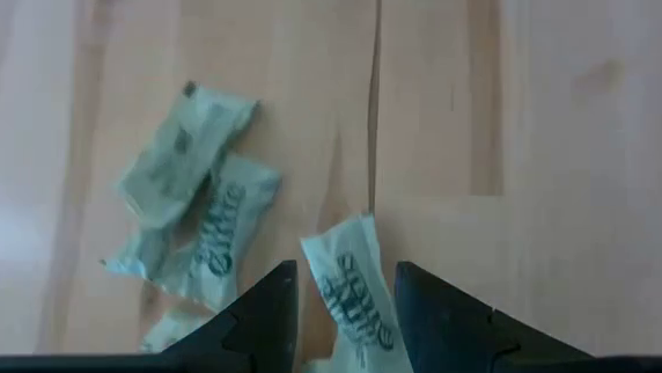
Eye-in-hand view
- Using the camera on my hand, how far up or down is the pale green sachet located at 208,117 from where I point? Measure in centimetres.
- Approximately 4.0 centimeters up.
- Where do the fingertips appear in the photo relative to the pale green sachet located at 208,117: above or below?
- The fingertips appear below the pale green sachet located at 208,117 in the photo.
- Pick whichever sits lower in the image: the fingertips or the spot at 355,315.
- In the image, the spot at 355,315 appears lower than the fingertips.
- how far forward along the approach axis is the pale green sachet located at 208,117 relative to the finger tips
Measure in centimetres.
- It's 5.3 centimeters.
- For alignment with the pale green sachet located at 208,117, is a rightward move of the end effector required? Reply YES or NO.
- NO
